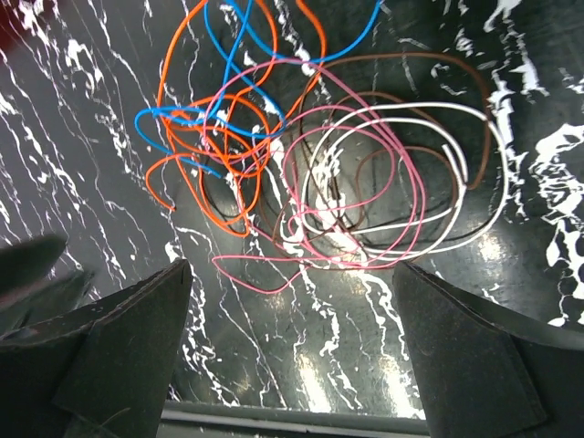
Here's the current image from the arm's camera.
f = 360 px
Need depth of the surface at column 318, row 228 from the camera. 272 millimeters
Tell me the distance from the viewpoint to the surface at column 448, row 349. 96 millimeters
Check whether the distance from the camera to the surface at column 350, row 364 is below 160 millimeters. no
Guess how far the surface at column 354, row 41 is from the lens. 215 millimeters
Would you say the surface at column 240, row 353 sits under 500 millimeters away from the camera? yes
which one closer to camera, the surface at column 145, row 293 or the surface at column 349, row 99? the surface at column 145, row 293
